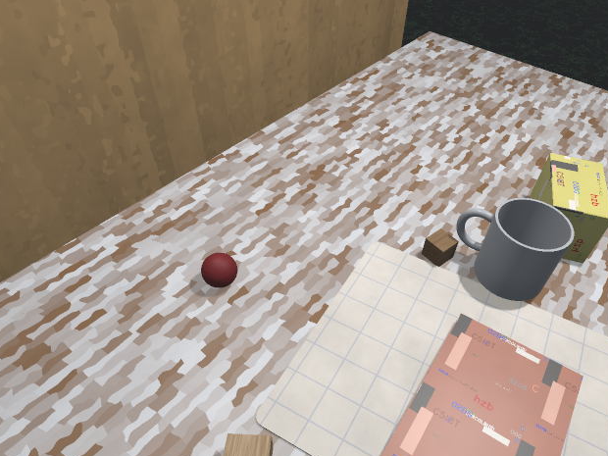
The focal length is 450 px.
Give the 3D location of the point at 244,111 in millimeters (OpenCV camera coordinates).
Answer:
(-103, -204, 811)

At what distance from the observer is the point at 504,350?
438 millimetres

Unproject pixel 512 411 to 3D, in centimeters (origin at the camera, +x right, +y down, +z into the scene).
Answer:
(19.1, 16.8, 39.4)

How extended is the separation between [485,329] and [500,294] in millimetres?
66

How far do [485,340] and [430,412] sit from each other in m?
0.102

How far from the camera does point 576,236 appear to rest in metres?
0.520

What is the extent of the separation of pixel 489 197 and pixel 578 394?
0.298 meters

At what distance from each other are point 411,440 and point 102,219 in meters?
0.533

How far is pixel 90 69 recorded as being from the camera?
57.3 cm

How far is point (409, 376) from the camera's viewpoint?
17.21 inches

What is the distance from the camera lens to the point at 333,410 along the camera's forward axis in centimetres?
41.4

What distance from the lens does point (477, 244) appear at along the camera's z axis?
53.0cm

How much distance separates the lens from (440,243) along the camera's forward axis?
1.737ft

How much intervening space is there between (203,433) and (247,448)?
5.6 centimetres

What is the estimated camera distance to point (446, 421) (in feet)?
1.275

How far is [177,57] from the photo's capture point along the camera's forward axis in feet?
2.155

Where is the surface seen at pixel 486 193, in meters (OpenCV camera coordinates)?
(0.266, -0.050, 0.639)

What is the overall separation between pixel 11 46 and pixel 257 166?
1.021 feet
